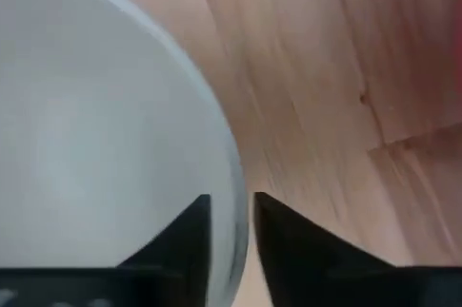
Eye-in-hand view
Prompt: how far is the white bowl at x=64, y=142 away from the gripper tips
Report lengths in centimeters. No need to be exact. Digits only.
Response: 9

